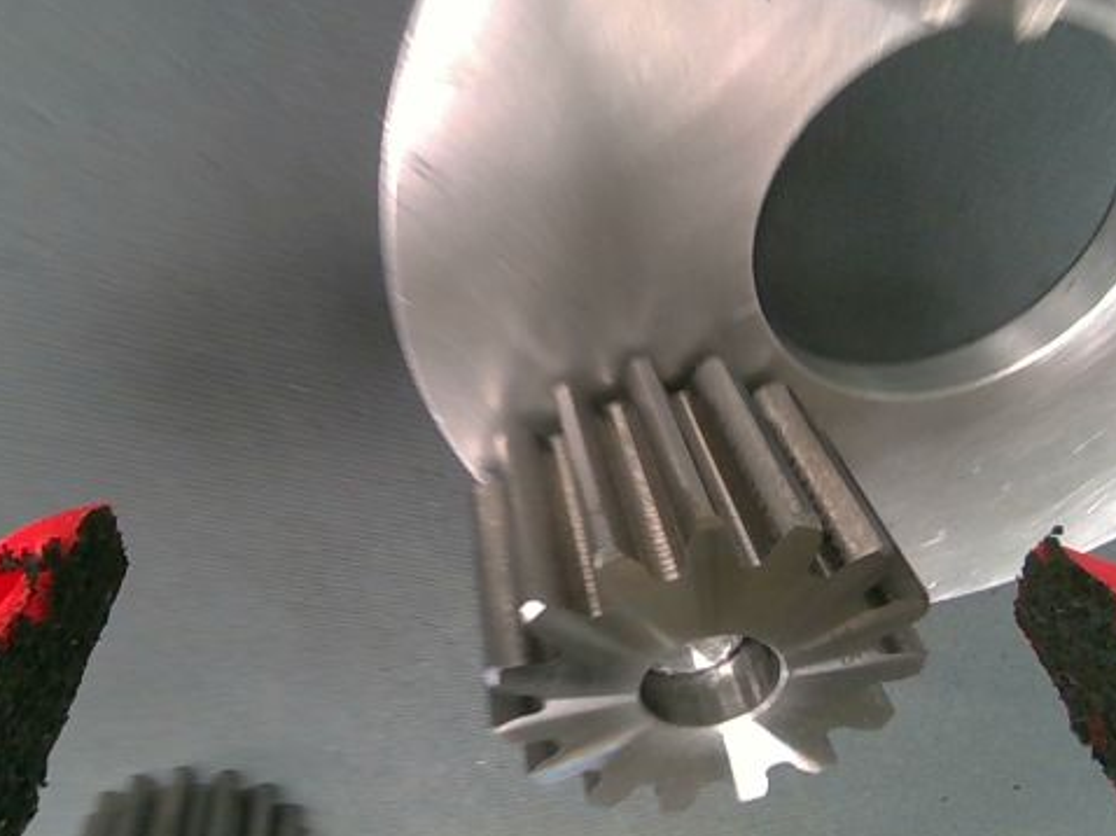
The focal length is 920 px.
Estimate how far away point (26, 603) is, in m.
0.08
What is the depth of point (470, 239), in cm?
10.6
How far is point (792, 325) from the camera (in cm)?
12.4
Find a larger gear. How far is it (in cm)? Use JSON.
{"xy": [701, 603], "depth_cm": 9.5}
